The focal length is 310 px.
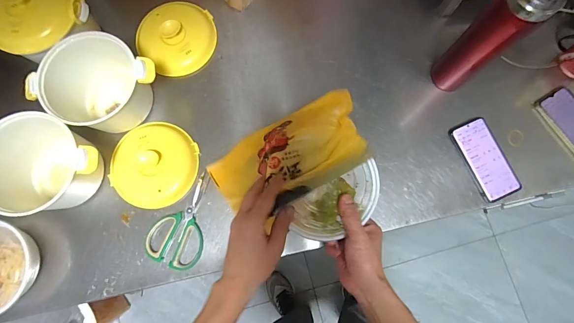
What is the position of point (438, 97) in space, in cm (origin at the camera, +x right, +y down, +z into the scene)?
(32.6, -13.7, 67.4)

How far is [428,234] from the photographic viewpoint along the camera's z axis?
1357 millimetres

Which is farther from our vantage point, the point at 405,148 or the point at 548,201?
the point at 548,201

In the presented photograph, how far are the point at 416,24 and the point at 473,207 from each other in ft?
1.48

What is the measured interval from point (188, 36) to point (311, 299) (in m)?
1.09

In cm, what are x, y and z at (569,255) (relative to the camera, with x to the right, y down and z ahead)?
(119.7, 40.0, 132.8)

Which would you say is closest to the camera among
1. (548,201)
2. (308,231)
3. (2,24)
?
(308,231)

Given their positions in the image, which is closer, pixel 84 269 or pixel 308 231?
pixel 308 231

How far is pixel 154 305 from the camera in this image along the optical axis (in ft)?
4.30

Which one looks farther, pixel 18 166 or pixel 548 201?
pixel 548 201

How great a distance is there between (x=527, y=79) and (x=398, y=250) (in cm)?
84.4

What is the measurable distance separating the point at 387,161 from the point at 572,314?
1345 millimetres

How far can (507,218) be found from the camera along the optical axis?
1428mm

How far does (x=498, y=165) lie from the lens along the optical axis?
62.5 cm

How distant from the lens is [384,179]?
61.7 centimetres

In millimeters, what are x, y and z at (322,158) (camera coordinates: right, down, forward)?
(52, -5, 460)

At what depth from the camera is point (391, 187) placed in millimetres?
619

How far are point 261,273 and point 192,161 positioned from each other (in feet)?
1.03

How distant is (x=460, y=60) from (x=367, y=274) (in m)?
0.43

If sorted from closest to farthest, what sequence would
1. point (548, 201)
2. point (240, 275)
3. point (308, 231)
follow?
point (240, 275), point (308, 231), point (548, 201)

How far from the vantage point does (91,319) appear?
1.06m

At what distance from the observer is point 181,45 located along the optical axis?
2.171 feet

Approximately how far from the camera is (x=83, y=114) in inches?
25.28
